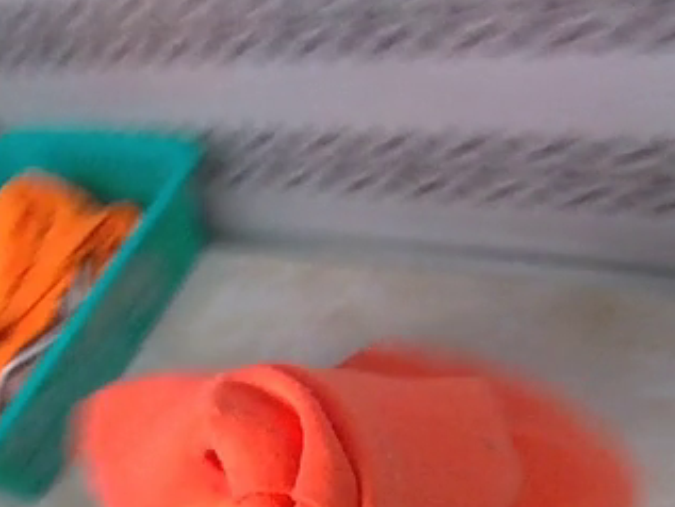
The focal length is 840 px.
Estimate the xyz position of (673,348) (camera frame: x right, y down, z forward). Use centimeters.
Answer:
(22.4, 6.4, 57.1)

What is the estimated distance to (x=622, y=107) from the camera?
55.3cm

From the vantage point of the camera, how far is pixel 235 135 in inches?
28.25

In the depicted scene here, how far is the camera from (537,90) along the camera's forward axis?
1.863 feet

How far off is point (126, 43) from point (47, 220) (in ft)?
0.517

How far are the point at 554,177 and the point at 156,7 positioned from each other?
1.042 feet

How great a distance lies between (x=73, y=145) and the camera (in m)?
0.786

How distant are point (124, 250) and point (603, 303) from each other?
0.357 m

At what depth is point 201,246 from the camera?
30.62 inches

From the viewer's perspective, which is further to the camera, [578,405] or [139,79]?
[139,79]

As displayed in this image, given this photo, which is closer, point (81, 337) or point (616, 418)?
point (616, 418)

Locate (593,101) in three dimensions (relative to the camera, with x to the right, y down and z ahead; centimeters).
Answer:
(16.1, -9.4, 55.8)

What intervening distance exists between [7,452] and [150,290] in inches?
7.41

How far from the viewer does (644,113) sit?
1.805ft

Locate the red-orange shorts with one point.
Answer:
[382, 478]

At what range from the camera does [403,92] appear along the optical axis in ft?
2.009

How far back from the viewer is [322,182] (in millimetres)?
718

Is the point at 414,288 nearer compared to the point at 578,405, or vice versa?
the point at 578,405
